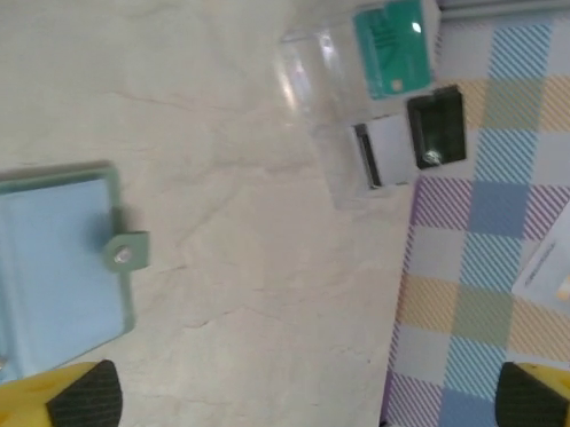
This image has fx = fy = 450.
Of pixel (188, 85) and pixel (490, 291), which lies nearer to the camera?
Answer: pixel (188, 85)
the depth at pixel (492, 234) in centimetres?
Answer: 72.1
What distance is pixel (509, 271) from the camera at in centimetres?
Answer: 70.0
